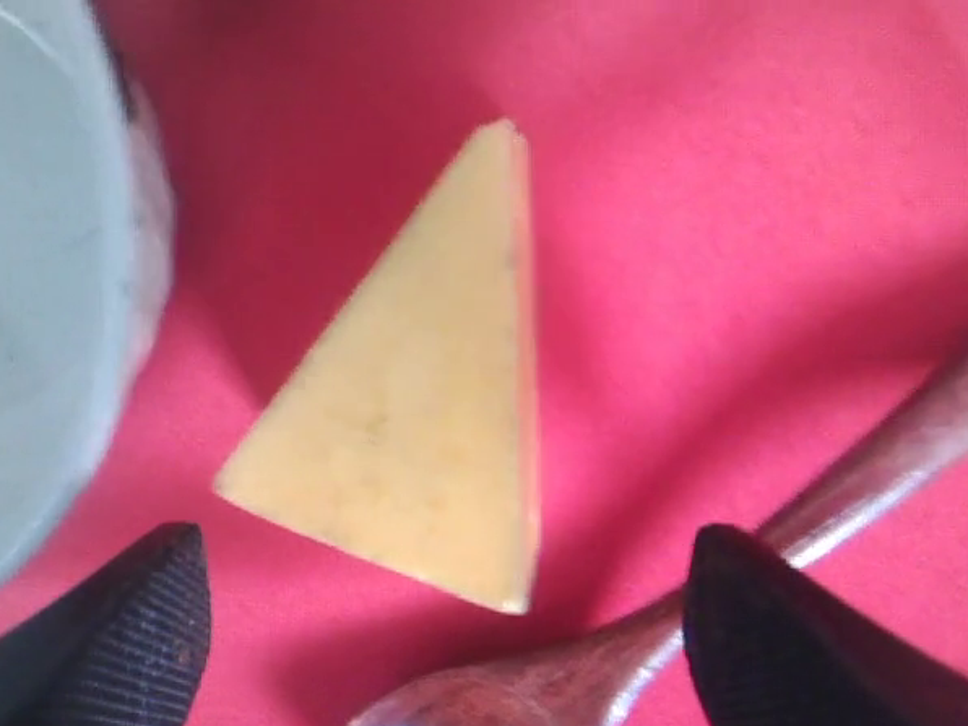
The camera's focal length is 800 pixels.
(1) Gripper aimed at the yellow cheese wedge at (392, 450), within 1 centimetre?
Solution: No
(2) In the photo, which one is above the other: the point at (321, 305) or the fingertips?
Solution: The point at (321, 305)
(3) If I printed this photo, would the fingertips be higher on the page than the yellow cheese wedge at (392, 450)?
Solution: No
